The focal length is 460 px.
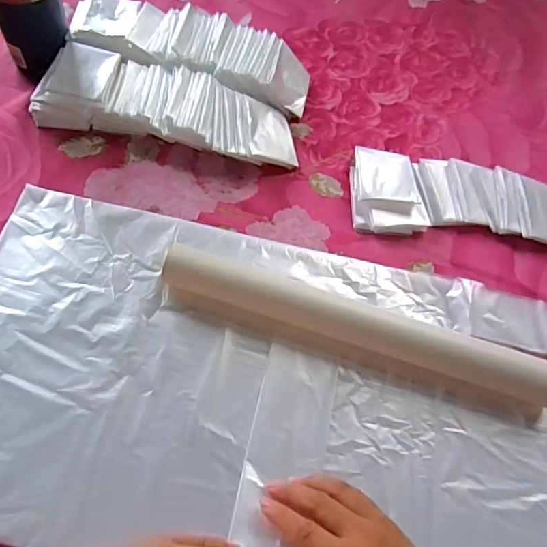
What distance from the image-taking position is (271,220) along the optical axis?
48.9 centimetres

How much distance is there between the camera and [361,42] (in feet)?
2.101

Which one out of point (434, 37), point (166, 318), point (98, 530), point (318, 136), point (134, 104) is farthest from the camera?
point (434, 37)

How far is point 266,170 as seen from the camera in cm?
51.6

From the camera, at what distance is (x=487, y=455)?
1.344ft

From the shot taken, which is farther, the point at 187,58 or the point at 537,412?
the point at 187,58

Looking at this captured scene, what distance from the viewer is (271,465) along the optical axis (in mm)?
380

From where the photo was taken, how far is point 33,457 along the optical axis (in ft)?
1.167

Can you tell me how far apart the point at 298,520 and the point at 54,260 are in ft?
1.031

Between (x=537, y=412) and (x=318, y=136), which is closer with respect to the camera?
(x=537, y=412)

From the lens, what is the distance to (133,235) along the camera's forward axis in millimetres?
453

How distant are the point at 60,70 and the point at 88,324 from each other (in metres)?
0.295

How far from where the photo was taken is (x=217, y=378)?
0.402m

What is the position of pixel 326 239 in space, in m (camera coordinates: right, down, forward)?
(0.053, -0.038, 0.488)

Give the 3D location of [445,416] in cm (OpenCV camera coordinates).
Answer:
(14.7, 12.3, 41.9)

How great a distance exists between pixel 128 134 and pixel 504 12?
599mm

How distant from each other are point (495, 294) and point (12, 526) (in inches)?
18.28

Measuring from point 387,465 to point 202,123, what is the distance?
377 mm

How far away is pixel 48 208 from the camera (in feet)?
1.500

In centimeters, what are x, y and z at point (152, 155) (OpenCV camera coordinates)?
(-14.1, -13.6, 50.7)

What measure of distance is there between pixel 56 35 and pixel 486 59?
0.571m

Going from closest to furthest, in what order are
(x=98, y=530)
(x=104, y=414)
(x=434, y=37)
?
(x=98, y=530) → (x=104, y=414) → (x=434, y=37)

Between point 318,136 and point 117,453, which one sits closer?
point 117,453
